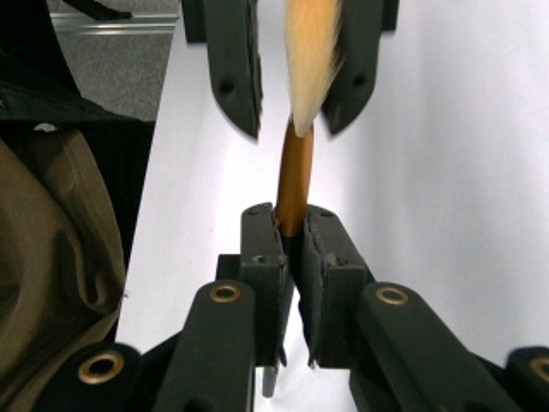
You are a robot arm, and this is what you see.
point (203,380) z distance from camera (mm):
51
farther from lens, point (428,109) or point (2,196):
point (2,196)
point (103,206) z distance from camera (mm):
303
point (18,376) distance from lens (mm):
254
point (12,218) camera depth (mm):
273
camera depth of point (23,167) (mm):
293
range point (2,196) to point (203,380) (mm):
304
